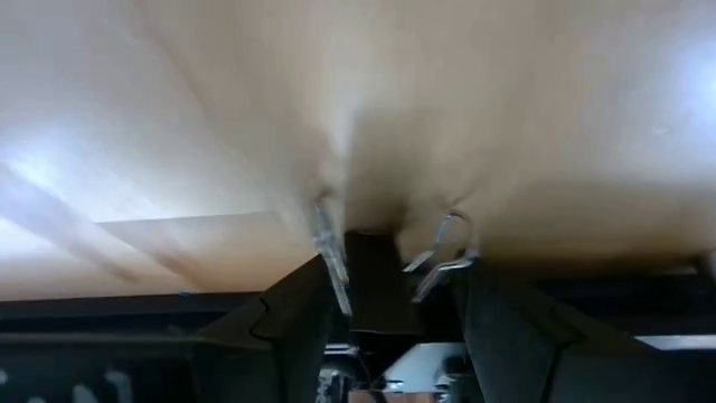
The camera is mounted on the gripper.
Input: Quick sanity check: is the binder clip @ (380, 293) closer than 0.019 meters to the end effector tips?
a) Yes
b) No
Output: b
